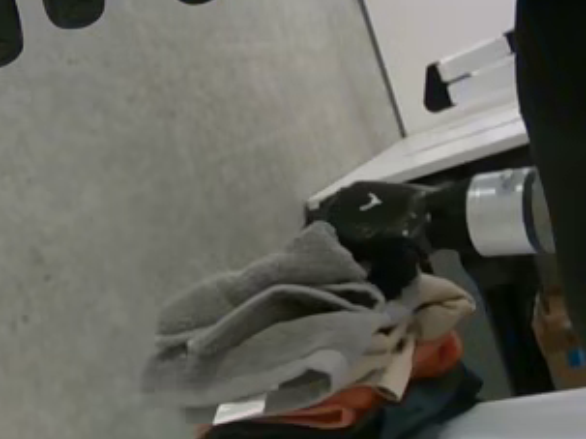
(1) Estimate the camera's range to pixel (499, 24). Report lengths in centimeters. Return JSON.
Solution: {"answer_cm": 247.7}
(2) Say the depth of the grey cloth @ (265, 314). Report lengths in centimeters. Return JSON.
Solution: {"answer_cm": 59.5}
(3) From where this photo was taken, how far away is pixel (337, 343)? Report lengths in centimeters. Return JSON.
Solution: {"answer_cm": 57.7}
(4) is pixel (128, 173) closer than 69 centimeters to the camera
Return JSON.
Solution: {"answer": false}
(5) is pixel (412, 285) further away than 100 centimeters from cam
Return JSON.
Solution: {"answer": false}
